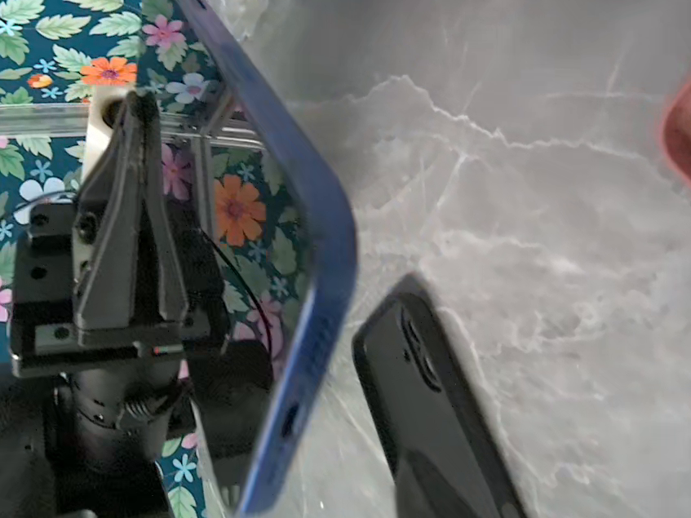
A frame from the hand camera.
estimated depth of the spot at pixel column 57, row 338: 21 cm
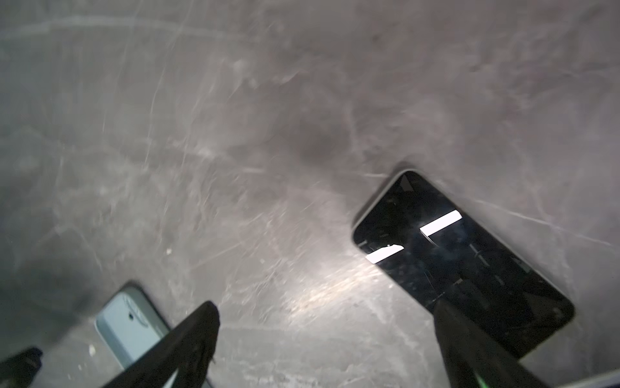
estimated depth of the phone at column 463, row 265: 16 cm
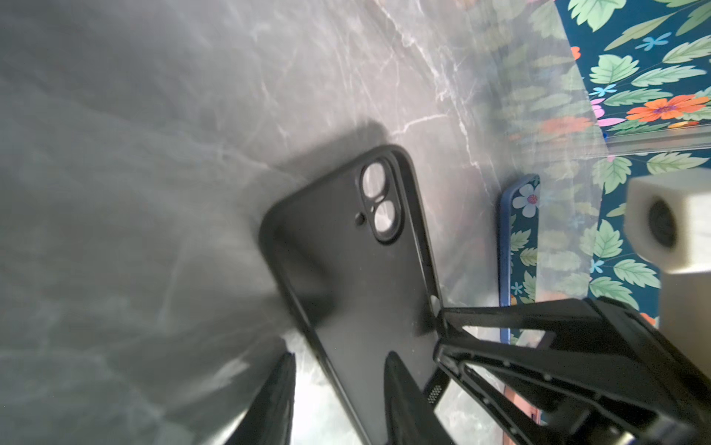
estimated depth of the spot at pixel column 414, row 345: 15 cm
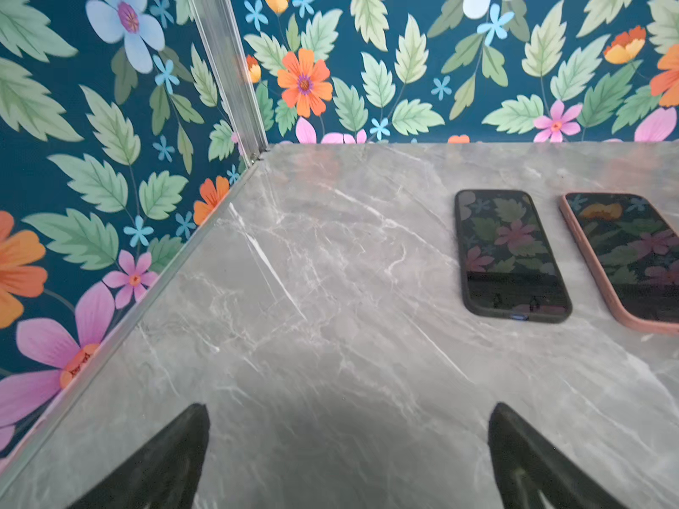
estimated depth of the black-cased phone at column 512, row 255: 24 cm
